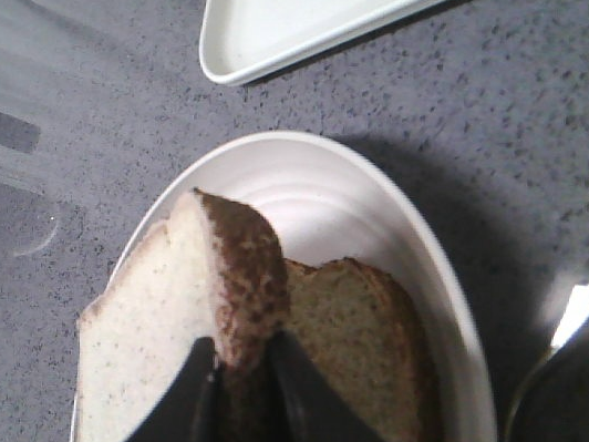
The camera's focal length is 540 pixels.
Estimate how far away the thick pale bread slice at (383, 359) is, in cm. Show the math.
Real size: about 6.0 cm
Opposite edges: (315, 268), (441, 436)
Size in pixels = sqrt((441 - 315)^2 + (436 - 268)^2) = 210 px
Distance from the camera = focal length * real size / size in pixels = 540 * 6.0 / 210 = 15.4 cm
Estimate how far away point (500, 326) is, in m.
0.14
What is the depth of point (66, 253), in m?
0.36
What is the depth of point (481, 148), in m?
0.16
